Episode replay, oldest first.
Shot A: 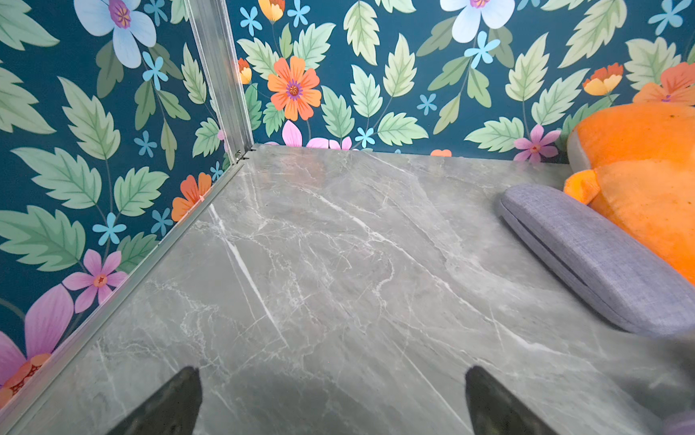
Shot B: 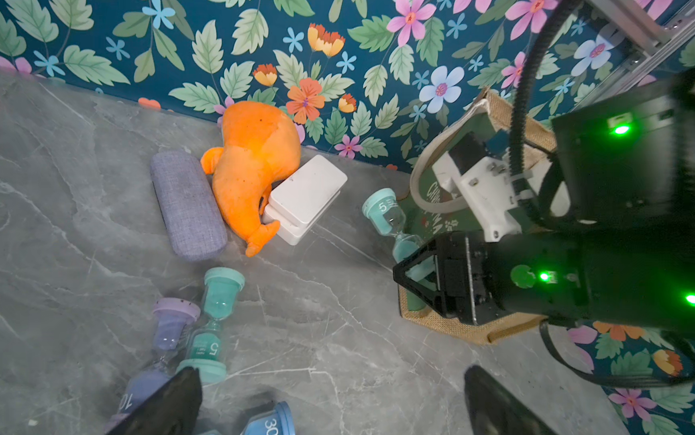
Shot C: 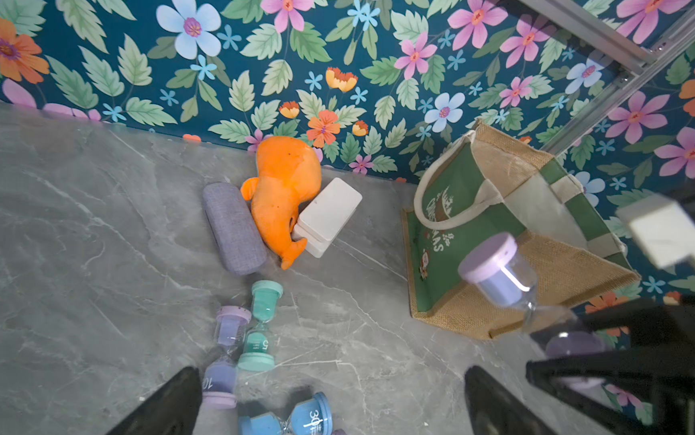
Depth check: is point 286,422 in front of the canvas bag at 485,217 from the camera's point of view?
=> yes
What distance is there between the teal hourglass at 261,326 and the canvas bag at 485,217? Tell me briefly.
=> Best guess: 32.8 centimetres.
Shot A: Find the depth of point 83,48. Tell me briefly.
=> I'd say 24.6 centimetres.
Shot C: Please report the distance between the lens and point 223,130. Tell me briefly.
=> The camera is 52.6 centimetres from point 223,130.
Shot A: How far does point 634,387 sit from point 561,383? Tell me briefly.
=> It comes to 4.6 centimetres.
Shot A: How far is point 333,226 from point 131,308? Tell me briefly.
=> Approximately 19.5 centimetres.
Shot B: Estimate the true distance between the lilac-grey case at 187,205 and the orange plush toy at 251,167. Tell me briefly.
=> roughly 9.1 centimetres
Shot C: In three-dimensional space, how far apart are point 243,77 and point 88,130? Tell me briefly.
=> Straight line: 26.4 centimetres.
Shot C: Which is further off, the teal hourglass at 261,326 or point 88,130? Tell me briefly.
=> Point 88,130 is further.
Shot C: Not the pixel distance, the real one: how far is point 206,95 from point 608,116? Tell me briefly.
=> Estimated: 85.5 centimetres.
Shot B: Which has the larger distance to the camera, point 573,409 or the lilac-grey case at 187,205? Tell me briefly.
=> That's point 573,409.
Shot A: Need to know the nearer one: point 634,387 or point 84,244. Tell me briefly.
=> Closer: point 634,387
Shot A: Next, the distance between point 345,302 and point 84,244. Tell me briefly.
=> Estimated: 26.5 centimetres.
